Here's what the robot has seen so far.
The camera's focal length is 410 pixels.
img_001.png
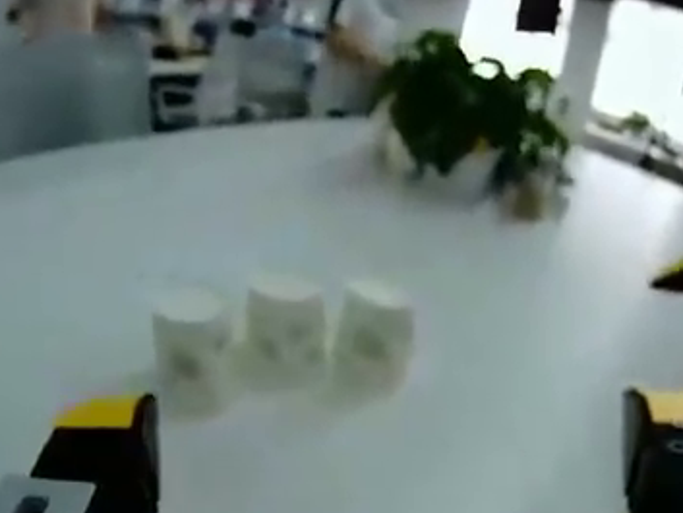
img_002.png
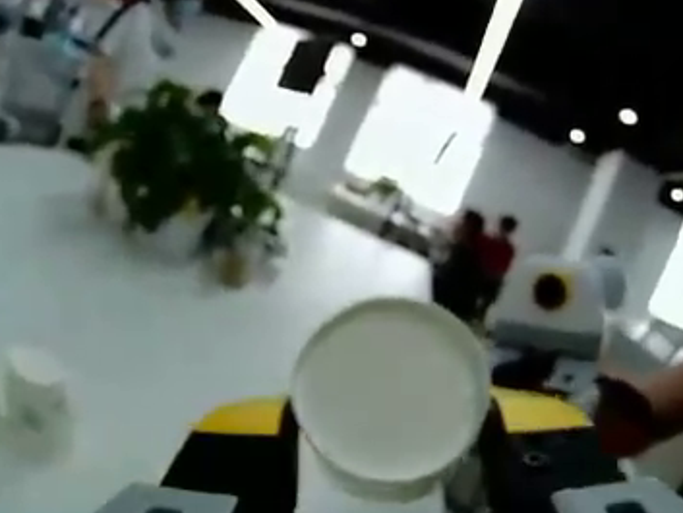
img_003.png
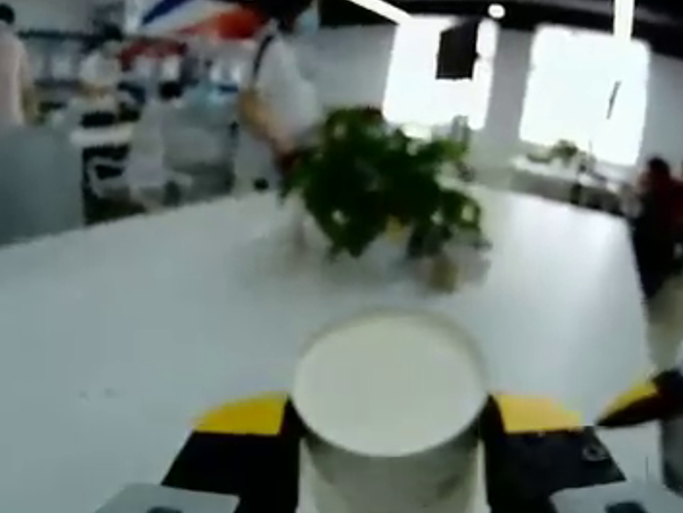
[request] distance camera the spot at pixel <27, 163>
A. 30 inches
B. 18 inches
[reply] A
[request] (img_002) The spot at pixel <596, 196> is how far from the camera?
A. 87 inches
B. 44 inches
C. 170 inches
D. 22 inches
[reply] C
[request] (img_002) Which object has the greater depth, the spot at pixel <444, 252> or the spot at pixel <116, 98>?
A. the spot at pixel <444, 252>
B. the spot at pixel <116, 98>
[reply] A
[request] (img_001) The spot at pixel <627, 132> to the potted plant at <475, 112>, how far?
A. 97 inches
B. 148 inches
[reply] B
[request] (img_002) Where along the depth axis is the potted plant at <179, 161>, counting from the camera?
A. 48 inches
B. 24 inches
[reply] B
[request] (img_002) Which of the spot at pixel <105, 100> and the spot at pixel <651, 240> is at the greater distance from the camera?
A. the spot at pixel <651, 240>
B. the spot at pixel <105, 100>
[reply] A
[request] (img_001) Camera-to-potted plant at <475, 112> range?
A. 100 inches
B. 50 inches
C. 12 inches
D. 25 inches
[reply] D
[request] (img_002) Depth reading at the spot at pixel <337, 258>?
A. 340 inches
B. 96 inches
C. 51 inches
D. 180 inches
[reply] C
